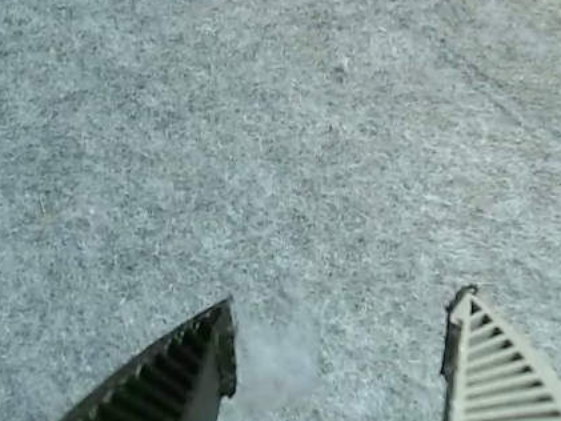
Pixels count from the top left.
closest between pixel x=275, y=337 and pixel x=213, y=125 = pixel x=275, y=337
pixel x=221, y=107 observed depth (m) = 0.221
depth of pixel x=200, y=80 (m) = 0.226
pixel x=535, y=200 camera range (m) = 0.206
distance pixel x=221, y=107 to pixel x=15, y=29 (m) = 0.089
